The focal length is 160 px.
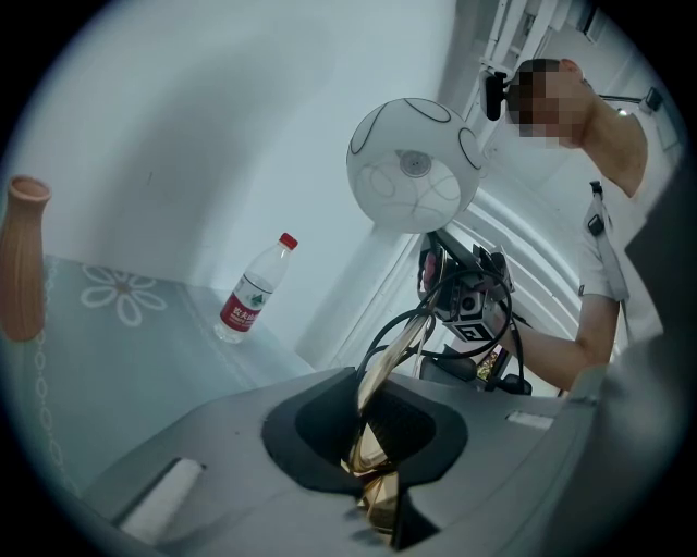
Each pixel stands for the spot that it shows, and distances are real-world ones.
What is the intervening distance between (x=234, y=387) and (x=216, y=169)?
1.231 feet

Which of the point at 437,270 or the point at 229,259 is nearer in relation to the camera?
the point at 437,270

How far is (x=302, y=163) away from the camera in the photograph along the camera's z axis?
40.3 centimetres

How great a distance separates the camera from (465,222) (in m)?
1.134

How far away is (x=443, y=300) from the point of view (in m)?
0.208

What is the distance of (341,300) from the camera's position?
1334 mm

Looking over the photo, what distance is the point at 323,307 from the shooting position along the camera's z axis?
52.44 inches

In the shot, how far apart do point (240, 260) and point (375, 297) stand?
94.0 cm

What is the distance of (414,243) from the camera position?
1.211 m

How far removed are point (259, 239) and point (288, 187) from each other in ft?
0.554

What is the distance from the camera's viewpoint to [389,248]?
4.188ft

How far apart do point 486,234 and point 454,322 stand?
52.72 inches

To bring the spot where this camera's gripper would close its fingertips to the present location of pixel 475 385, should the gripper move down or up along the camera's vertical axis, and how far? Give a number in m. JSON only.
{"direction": "down", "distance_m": 0.709}

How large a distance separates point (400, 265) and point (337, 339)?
0.726m

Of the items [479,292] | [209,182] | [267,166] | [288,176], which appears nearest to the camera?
[479,292]

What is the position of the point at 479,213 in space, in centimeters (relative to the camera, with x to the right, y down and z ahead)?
(99.5, -50.7, 103.8)

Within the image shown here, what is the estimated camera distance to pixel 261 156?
289 mm

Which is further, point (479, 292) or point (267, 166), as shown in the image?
point (267, 166)

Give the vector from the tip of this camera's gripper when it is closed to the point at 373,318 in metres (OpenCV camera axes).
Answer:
(0.149, 0.235, 1.064)

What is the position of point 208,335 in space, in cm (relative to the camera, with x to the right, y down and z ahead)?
(-24.1, 9.6, 21.8)

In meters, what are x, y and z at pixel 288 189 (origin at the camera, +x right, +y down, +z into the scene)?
(-0.181, -0.255, 0.419)

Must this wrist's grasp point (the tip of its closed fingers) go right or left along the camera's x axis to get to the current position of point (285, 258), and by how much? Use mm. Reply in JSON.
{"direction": "left", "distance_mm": 119}

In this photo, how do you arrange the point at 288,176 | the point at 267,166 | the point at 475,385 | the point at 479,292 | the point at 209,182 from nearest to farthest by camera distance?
1. the point at 479,292
2. the point at 209,182
3. the point at 267,166
4. the point at 288,176
5. the point at 475,385

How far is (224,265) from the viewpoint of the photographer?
352 mm

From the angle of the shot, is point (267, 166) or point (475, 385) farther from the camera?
point (475, 385)

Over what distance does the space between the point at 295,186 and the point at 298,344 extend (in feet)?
4.003

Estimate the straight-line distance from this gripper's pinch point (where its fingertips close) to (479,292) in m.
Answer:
0.178
